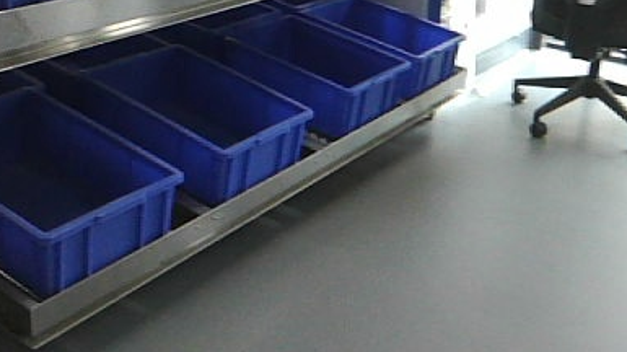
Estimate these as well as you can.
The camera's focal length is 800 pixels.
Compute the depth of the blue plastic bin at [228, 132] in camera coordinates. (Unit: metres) 2.143 m
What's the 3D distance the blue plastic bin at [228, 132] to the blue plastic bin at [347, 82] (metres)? 0.518 m
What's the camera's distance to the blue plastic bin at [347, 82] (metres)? 2.519 m
